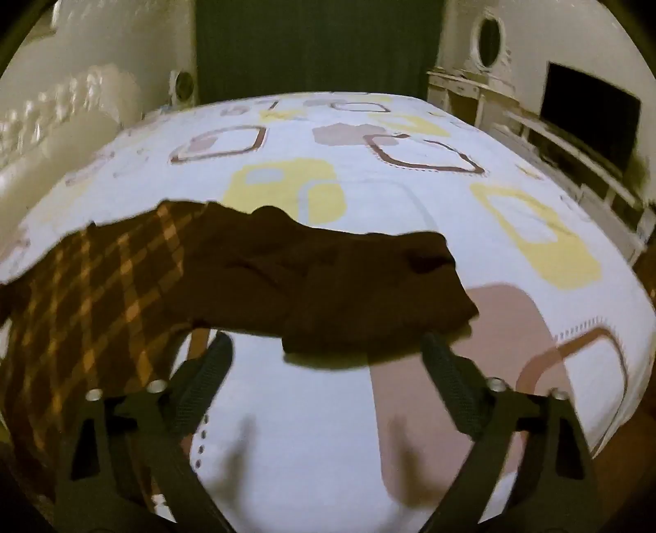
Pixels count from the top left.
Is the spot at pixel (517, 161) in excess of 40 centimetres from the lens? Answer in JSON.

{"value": true}

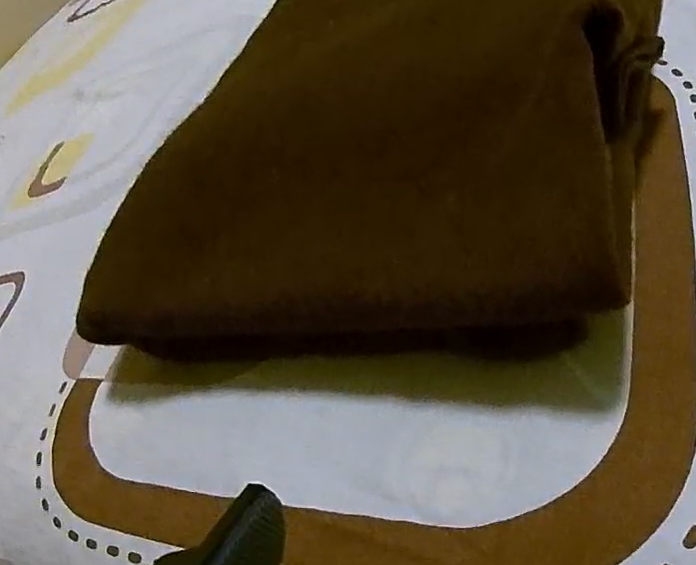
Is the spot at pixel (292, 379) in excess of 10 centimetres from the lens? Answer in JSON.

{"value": true}

